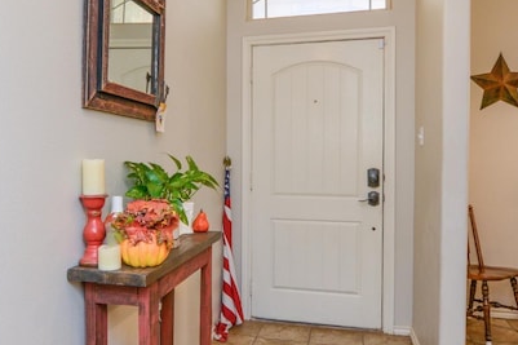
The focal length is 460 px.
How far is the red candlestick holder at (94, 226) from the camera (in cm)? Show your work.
Edges: (93, 195), (92, 266)
Physical span: about 24.8 cm
Span in pixels = sqrt((93 - 92)^2 + (266 - 195)^2) = 71 px
Depth = focal length * physical span / span in pixels = 460 * 24.8 / 71 = 160.7 cm
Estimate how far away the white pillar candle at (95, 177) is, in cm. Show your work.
Edges: (93, 158), (93, 196)
Physical span: about 12.8 cm
Span in pixels = 196 - 158 = 38 px
Depth = focal length * physical span / span in pixels = 460 * 12.8 / 38 = 154.9 cm
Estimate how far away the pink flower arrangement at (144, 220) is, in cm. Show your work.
Edges: (109, 219), (178, 224)
Physical span: about 23.8 cm
Span in pixels = sqrt((178 - 109)^2 + (224 - 219)^2) = 69 px
Depth = focal length * physical span / span in pixels = 460 * 23.8 / 69 = 158.7 cm
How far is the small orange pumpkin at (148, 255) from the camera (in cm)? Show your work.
Edges: (120, 249), (170, 252)
Physical span: about 16.9 cm
Span in pixels = sqrt((170 - 120)^2 + (252 - 249)^2) = 50 px
Depth = focal length * physical span / span in pixels = 460 * 16.9 / 50 = 155.5 cm
